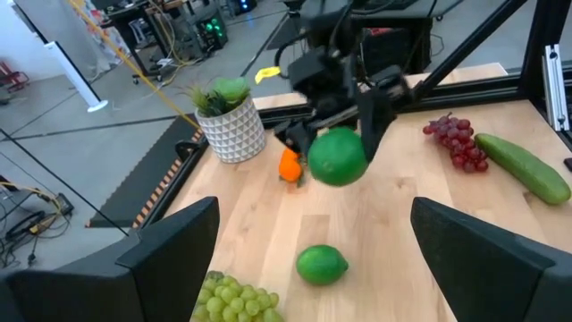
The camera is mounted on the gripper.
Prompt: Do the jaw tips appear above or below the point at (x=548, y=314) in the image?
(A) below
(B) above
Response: B

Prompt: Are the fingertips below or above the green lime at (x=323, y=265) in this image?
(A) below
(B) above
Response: B

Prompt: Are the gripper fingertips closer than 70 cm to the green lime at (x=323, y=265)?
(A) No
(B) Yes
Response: B

